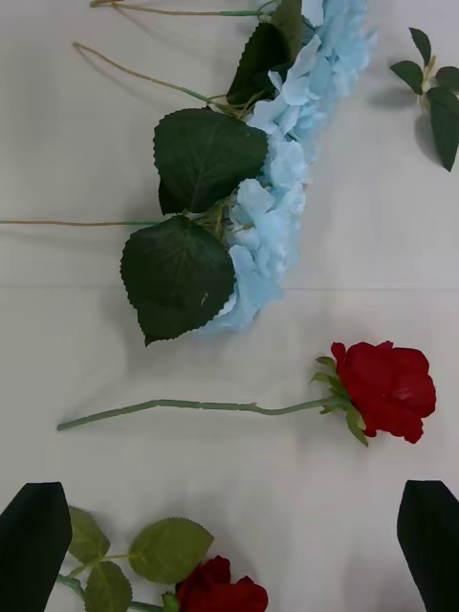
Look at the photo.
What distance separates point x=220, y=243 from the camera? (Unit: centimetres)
It's 28.0 centimetres away.
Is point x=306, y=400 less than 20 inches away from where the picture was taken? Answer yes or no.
Yes
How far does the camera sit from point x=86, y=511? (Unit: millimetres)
The depth is 303 millimetres.
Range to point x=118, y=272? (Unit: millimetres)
I'd estimate 348 millimetres.
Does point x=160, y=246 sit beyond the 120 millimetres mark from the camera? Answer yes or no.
Yes
